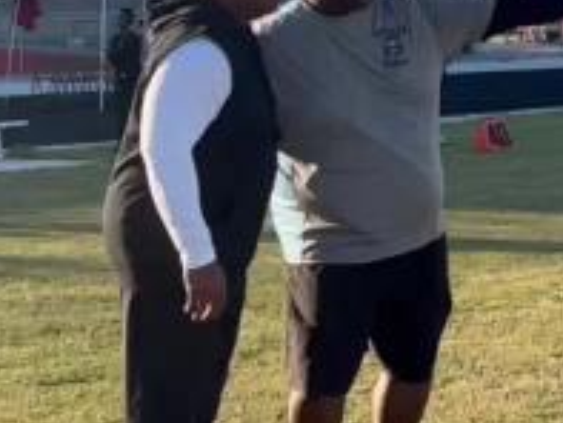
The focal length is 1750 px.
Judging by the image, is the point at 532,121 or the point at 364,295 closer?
the point at 364,295

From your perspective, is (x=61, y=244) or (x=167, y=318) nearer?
(x=167, y=318)

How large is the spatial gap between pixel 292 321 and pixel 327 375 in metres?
0.20

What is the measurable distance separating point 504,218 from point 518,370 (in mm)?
4794

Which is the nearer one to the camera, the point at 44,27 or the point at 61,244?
the point at 61,244

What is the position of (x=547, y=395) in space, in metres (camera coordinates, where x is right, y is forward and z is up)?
(0.99, 6.49, -0.69)

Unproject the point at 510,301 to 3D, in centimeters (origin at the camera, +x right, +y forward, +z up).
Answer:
(113, 857, -45)

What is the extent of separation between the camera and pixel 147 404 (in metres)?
4.67

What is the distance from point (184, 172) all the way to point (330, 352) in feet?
2.52

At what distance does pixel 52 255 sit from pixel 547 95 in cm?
1676

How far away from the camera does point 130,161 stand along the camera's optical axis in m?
4.58

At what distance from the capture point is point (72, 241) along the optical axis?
11.5 meters

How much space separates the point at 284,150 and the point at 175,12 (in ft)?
1.75

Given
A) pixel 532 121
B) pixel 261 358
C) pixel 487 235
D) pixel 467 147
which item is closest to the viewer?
pixel 261 358

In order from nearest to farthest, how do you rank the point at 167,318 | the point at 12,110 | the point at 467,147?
1. the point at 167,318
2. the point at 467,147
3. the point at 12,110

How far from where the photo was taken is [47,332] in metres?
8.30

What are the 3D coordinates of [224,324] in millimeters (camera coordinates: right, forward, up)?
(-151, 4752, -304)

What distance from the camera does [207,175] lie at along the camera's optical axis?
178 inches

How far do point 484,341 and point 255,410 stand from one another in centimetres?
143

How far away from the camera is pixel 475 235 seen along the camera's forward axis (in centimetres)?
1094

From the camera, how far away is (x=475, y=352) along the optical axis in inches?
291

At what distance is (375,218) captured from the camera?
4780 millimetres

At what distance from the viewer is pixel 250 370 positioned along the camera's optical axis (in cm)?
731
